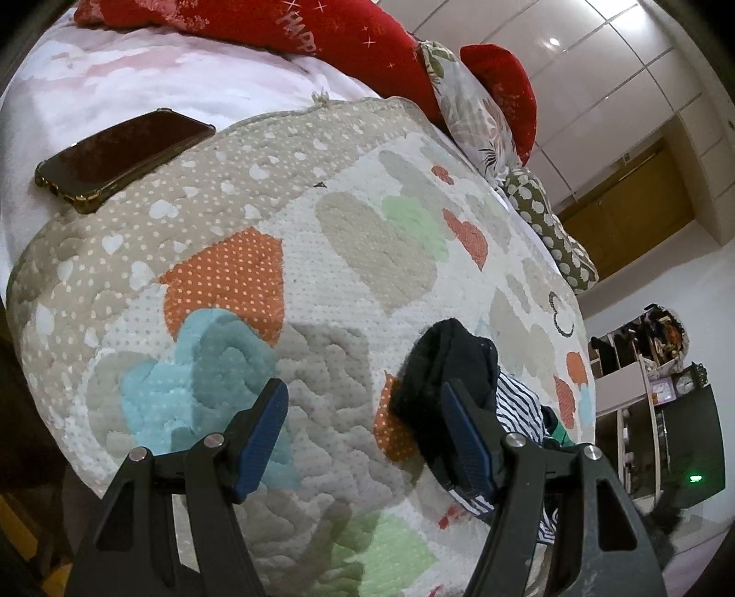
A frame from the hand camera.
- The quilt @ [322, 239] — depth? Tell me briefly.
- Depth: 20.4 cm.
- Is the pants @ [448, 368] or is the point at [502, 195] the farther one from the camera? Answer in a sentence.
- The point at [502, 195] is the more distant one.
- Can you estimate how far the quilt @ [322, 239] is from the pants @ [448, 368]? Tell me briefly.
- Close to 12.7 cm.
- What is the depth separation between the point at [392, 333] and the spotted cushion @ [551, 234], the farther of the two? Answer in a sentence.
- Depth difference is 43.6 cm.
